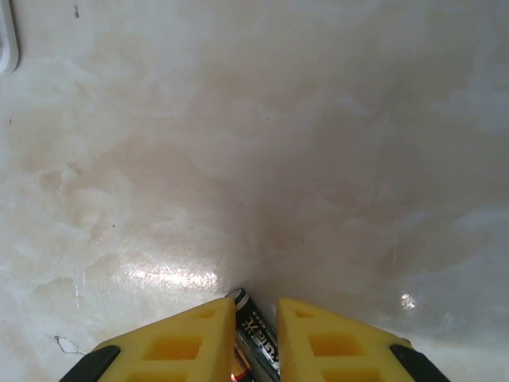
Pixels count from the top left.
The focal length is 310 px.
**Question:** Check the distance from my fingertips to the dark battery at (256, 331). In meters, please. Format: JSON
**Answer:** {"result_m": 0.008}

